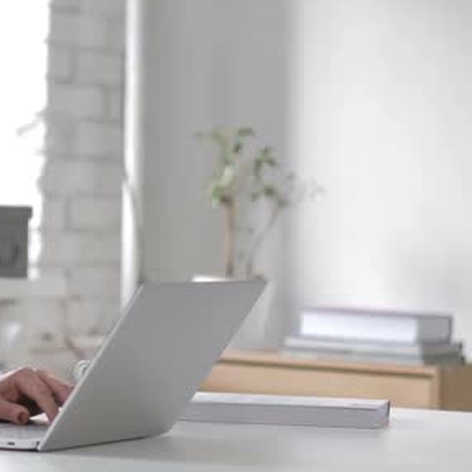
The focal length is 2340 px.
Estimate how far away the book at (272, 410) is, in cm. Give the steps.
Opposite edges: (187, 406), (389, 415)
Physical size ~ 27.5 cm
Apparent size = sqrt((389 - 187)**2 + (415 - 406)**2) = 202 px
Depth = focal length * physical size / apparent size = 2340 * 27.5 / 202 = 318.6 cm
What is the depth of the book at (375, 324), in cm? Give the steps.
Opposite edges: (300, 321), (453, 329)
Physical size ~ 33.0 cm
Apparent size = sqrt((453 - 300)**2 + (329 - 321)**2) = 153 px
Depth = focal length * physical size / apparent size = 2340 * 33.0 / 153 = 504.7 cm
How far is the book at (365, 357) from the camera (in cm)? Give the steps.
Opposite edges: (297, 354), (465, 357)
Physical size ~ 36.2 cm
Apparent size = sqrt((465 - 297)**2 + (357 - 354)**2) = 168 px
Depth = focal length * physical size / apparent size = 2340 * 36.2 / 168 = 504.2 cm
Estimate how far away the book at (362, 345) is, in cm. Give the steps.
Opposite edges: (283, 344), (462, 350)
Physical size ~ 38.6 cm
Apparent size = sqrt((462 - 283)**2 + (350 - 344)**2) = 179 px
Depth = focal length * physical size / apparent size = 2340 * 38.6 / 179 = 504.6 cm
